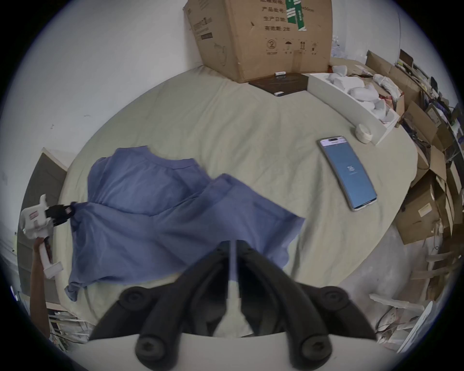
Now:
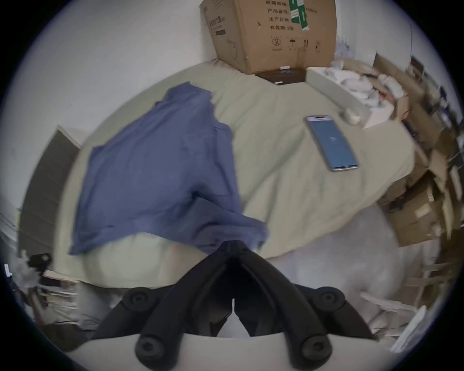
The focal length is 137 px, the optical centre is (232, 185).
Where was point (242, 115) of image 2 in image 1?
[243, 141]
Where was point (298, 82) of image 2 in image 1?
[299, 91]
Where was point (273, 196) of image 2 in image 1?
[294, 256]
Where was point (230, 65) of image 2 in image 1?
[219, 73]
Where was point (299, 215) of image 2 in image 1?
[321, 272]
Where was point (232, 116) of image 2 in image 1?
[231, 143]
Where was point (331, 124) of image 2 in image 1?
[347, 148]
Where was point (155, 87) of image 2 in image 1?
[138, 102]
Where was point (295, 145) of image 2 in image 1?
[313, 182]
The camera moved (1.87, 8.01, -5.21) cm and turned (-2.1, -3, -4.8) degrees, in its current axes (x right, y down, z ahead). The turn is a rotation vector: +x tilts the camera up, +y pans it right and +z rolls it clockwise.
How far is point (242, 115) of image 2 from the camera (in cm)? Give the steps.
Match in image 1: (243, 141)
Lens distortion: too large to triangulate
Estimated depth ≈ 31.7 cm
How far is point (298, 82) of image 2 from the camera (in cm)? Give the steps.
Match in image 1: (299, 91)
Lens distortion: too large to triangulate
Estimated depth ≈ 37.2 cm
